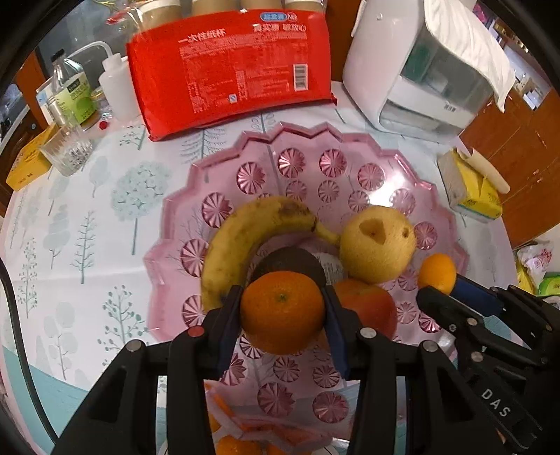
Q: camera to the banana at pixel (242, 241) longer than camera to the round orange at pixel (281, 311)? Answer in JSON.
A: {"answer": true}
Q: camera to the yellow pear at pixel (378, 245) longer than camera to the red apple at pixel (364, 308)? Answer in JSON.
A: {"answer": true}
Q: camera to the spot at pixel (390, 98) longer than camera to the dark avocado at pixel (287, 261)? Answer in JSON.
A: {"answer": true}
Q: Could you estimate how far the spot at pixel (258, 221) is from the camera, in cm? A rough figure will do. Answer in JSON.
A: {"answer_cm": 16}
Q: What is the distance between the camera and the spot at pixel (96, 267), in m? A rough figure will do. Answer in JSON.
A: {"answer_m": 0.18}
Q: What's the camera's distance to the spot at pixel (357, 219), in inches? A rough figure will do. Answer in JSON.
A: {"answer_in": 7}
